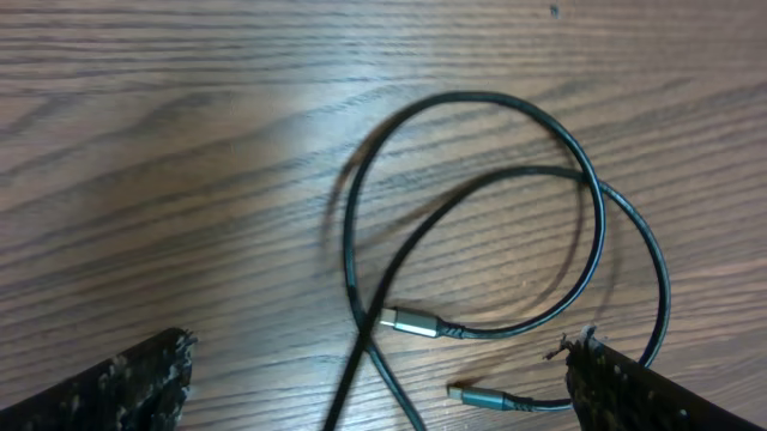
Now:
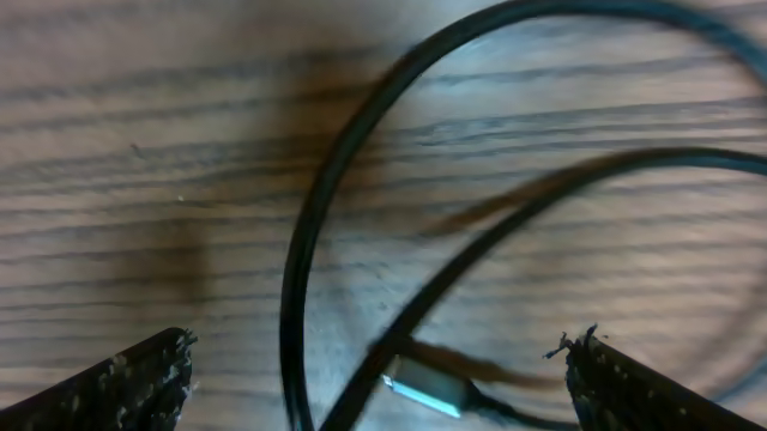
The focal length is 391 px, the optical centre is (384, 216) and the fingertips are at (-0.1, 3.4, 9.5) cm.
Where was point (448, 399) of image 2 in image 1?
[429, 327]
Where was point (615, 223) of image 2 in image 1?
[493, 211]
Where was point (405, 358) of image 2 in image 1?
[399, 311]
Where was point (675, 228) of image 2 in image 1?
[523, 209]
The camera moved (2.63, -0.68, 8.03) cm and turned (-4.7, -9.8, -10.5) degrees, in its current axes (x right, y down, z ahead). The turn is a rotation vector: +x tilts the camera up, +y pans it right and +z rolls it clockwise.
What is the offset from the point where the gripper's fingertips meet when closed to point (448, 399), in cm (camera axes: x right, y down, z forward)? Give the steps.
In image 1: (429, 327)
Lens distortion: small
Corrected for the turn = (429, 327) rotated by (4.7, 9.8, 10.5) degrees = (478, 308)
Shift in y = 308 - 399 = -91 px
Pixels from centre = 308 - 216 = 92 px
Depth = (focal length × move down - pixels from centre × move ahead) / shift = (391 × (-0.68) - 92 × 8.03) / (-91) = (-265.88 - 738.76) / (-91) = -1004.64 / (-91) = 11.0 cm
Right of the camera = (x - centre x) × depth / focal length = (448 - 384) × 11.0 / 391 = 1.8 cm
Down from the camera = (y - centre y) × depth / focal length = (399 - 216) × 11.0 / 391 = 5.1 cm
From the fingertips = (right, down, depth) - fingertips = (1.8, 5.1, 11.0) - (-0.1, 3.4, 9.5) = (1.9, 1.7, 1.5) cm
Between the fingers? no
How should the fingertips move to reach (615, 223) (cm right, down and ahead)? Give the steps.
In image 1: (493, 211)
Lens distortion: small
Corrected for the turn = (493, 211) rotated by (4.7, 9.8, 10.5) degrees = (572, 205)
Shift in x = 572 - 615 = -43 px
Pixels from centre = 572 - 384 = 188 px
Depth = (focal length × move right - pixels from centre × move ahead) / shift = (391 × 2.63 - 188 × 8.03) / (-43) = (1028.33 - 1509.64) / (-43) = -481.31 / (-43) = 11.2 cm
Right of the camera = (x - centre x) × depth / focal length = (615 - 384) × 11.2 / 391 = 6.6 cm
Down from the camera = (y - centre y) × depth / focal length = (223 - 216) × 11.2 / 391 = 0.2 cm
From the fingertips = (right, down, depth) - fingertips = (6.6, 0.2, 11.2) - (-0.1, 3.4, 9.5) = (6.7, -3.2, 1.7) cm
Between the fingers? no
